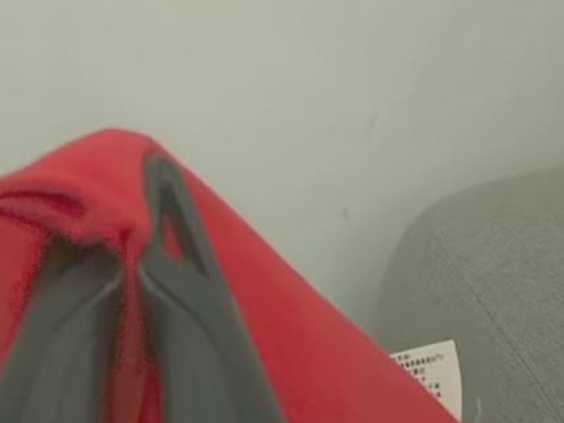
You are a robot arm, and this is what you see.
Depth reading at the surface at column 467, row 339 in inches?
16.5in
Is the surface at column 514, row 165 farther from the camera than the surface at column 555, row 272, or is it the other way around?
the surface at column 514, row 165
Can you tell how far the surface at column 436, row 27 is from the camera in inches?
22.6in
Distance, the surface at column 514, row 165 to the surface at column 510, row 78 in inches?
3.4in
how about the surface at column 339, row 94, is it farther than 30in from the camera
no
